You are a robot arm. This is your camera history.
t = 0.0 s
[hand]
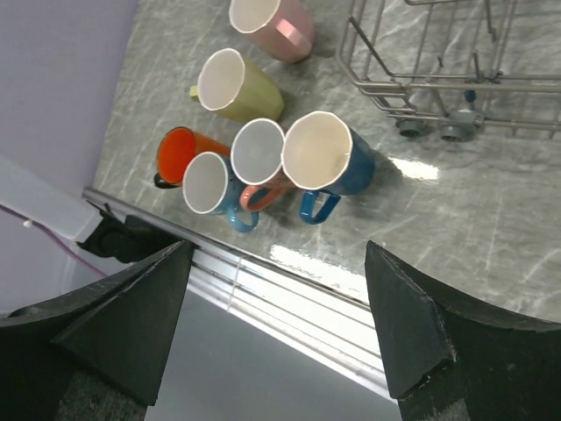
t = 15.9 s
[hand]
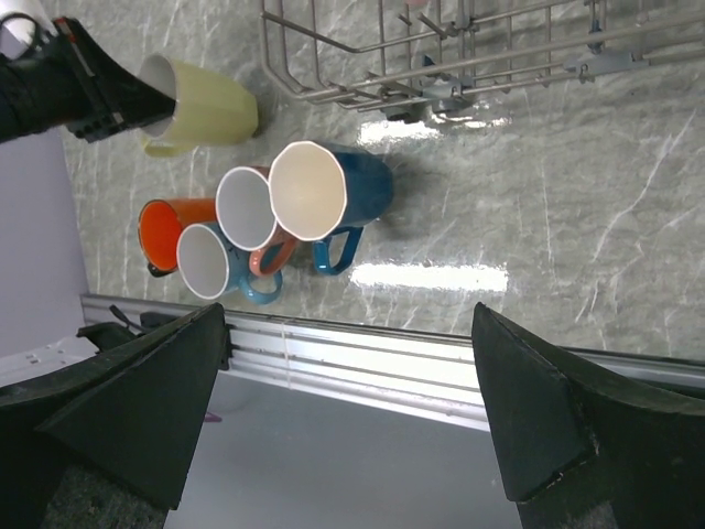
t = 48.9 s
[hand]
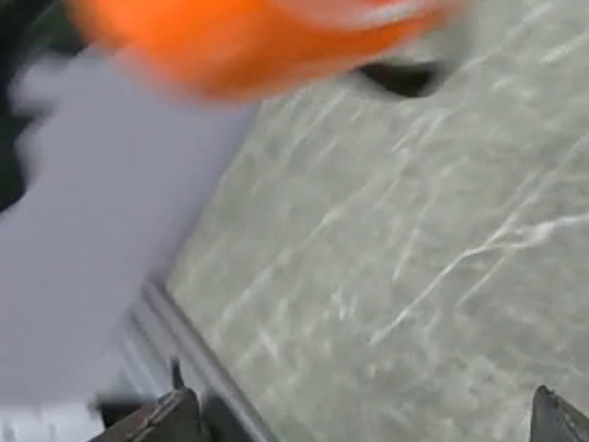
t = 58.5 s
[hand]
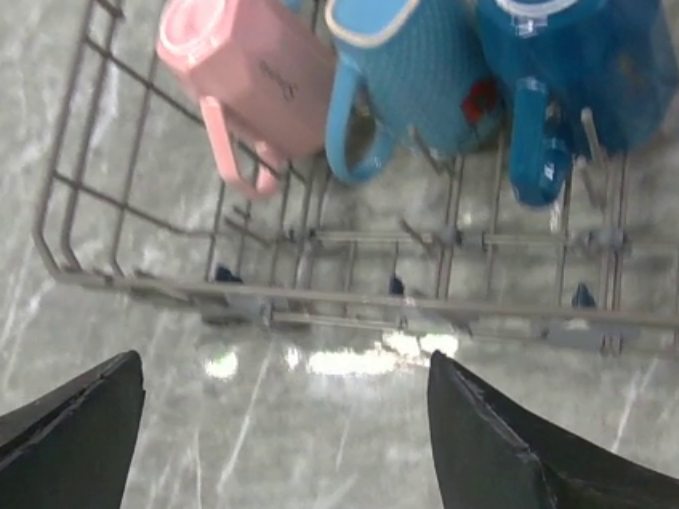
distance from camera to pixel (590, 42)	27.0 centimeters.
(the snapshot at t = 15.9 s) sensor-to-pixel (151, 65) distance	43.4 centimeters.
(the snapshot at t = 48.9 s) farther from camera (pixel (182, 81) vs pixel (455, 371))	Pixel (455, 371).
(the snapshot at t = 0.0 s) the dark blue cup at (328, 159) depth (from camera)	38.1 centimeters.
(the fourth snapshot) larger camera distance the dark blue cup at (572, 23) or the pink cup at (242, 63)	The pink cup.
